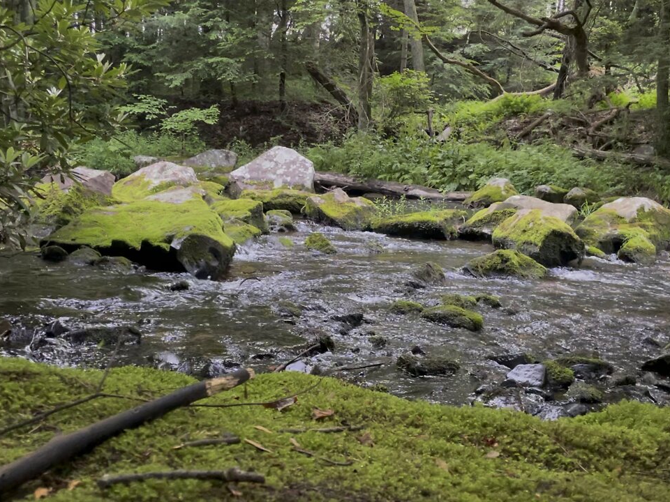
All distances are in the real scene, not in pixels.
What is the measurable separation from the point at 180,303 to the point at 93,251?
8.25 feet

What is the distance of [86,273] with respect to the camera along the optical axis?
7.77m

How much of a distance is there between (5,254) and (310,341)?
5539 mm

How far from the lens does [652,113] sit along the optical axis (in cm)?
1706

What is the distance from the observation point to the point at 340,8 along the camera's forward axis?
18.3 meters

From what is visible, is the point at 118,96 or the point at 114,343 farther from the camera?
the point at 114,343

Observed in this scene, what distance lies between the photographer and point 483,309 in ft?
23.3

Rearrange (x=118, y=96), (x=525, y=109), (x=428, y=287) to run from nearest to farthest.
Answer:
(x=118, y=96), (x=428, y=287), (x=525, y=109)

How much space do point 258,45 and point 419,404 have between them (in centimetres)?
2082

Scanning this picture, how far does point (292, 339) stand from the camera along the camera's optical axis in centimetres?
570

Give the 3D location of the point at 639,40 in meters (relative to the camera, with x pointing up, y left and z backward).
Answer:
(5.58, -8.09, -14.86)

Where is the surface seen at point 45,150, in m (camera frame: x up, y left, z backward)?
(0.68, 1.97, -3.93)

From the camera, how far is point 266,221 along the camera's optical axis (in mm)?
12241

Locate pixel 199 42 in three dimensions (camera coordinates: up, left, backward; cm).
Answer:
(795, 514, -2191)

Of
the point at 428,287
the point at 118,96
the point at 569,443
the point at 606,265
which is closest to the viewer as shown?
the point at 569,443

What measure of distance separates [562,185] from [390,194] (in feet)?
16.3

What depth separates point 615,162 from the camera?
1634 cm

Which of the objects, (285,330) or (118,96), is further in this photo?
(285,330)

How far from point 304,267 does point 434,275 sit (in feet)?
6.62

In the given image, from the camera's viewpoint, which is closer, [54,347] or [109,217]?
[54,347]

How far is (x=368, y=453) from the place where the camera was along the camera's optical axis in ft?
6.85

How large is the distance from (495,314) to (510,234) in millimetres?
4078

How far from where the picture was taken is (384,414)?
8.35 ft
